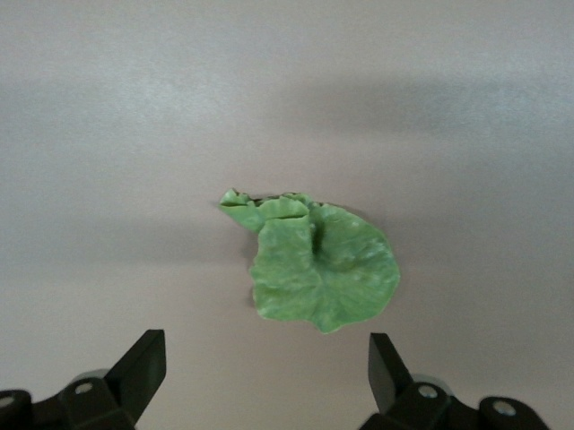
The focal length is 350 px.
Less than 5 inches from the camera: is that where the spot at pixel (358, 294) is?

no

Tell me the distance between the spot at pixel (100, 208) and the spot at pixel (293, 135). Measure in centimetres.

approx 15.6 centimetres

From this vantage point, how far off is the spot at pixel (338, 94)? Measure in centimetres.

23.5 centimetres.

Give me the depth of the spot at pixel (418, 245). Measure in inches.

Somewhere near 10.6 inches.

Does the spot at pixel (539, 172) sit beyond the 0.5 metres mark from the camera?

no

